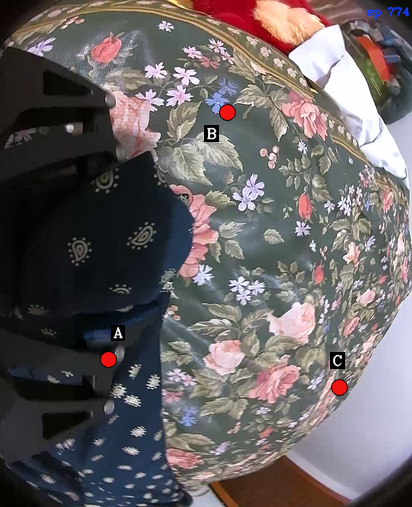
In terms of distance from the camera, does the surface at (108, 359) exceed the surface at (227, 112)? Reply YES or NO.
NO
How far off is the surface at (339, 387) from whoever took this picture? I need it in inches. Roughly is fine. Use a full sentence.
In this image, the depth of the surface at (339, 387) is roughly 12 inches.
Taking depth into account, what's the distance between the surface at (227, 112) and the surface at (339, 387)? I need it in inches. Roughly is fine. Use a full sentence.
In the real scene, the surface at (227, 112) and the surface at (339, 387) are separated by 22 inches, point to point.
